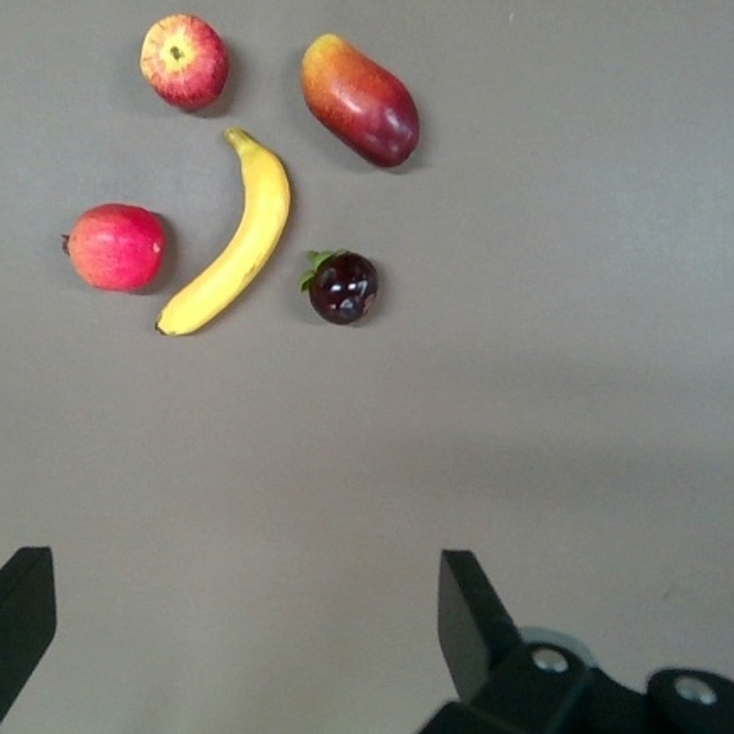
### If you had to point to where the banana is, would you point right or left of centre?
Left

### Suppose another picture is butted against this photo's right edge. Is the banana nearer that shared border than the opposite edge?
No

